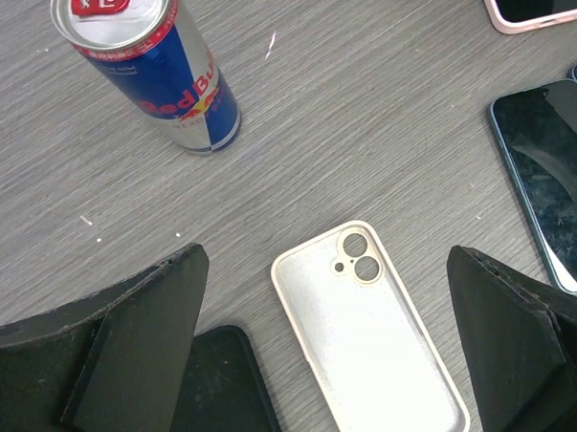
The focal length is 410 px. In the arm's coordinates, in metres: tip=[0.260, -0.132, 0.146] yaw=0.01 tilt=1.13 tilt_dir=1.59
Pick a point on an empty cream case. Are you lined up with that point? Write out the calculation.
Empty cream case: pixel (366, 336)
Where the gripper would land if lowered straight down: (340, 282)
Gap right in the picture ≈ 0.017 m
Gap up in the picture ≈ -0.036 m
Picture right, in the arm's axes = (cos(yaw), sin(yaw)) = (cos(0.01), sin(0.01)) = (1.000, 0.010)
Picture up, in the arm's axes = (-sin(yaw), cos(yaw)) = (-0.010, 1.000)
Move = gap right × picture right + gap up × picture up = 0.017 × (1.000, 0.010) + (-0.036) × (-0.010, 1.000) = (0.017, -0.036) m
Target = tip + move = (0.260, -0.132) + (0.017, -0.036) = (0.277, -0.168) m
Length of the move = √(0.017² + (-0.036)²) = 0.040 m
Lined up (within 0.02 m)? 0.040 ≥ 0.02, so no
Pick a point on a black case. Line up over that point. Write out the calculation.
Black case: pixel (223, 384)
Where the gripper would land if lowered straight down: (340, 282)
Gap right in the picture ≈ -0.075 m
Gap up in the picture ≈ -0.065 m
Picture right, in the arm's axes = (cos(yaw), sin(yaw)) = (cos(0.01), sin(0.01)) = (1.000, 0.010)
Picture up, in the arm's axes = (-sin(yaw), cos(yaw)) = (-0.010, 1.000)
Move = gap right × picture right + gap up × picture up = -0.075 × (1.000, 0.010) + (-0.065) × (-0.010, 1.000) = (-0.074, -0.066) m
Target = tip + move = (0.260, -0.132) + (-0.074, -0.066) = (0.186, -0.198) m
Length of the move = √((-0.074)² + (-0.066)²) = 0.099 m
Lined up before moving (within 0.02 m)? 0.099 ≥ 0.02, so no
